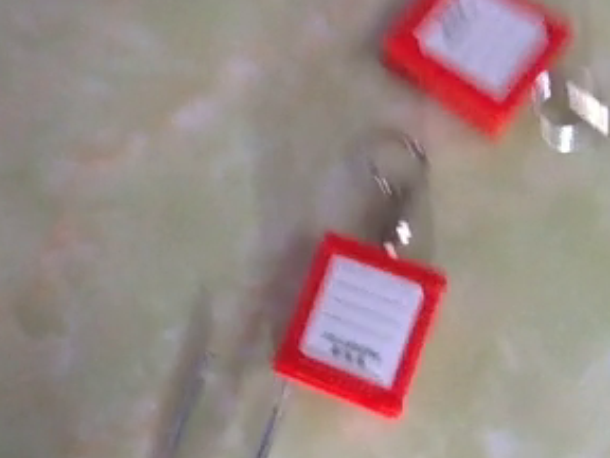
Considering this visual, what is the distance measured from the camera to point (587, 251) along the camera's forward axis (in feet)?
0.89

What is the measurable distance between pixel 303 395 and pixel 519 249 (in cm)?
8.2

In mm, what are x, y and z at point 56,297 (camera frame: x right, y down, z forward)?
(-82, 23, 267)

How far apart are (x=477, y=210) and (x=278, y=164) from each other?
6.6cm

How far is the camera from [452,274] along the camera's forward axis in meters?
0.27

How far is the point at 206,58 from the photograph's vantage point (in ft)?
0.94

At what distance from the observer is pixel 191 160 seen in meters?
0.28

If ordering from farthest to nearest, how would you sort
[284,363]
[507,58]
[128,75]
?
[128,75] > [507,58] > [284,363]

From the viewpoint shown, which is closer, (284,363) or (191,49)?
(284,363)

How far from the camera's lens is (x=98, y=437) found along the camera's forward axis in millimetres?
257

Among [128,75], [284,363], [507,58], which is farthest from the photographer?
[128,75]

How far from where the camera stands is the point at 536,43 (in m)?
0.26

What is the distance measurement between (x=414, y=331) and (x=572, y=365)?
0.177 feet

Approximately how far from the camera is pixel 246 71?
285mm

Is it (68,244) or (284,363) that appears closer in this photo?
(284,363)

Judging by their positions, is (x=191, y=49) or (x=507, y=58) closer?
(x=507, y=58)

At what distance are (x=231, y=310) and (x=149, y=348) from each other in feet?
0.10

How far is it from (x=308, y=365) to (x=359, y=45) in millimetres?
112

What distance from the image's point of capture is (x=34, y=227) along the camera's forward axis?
10.70 inches

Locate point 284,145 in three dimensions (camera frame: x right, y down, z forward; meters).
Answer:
(-0.007, -0.028, 0.279)

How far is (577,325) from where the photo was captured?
0.873ft

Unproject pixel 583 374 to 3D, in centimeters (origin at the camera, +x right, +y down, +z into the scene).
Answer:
(8.3, 4.4, 26.3)

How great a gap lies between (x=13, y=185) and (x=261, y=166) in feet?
0.28
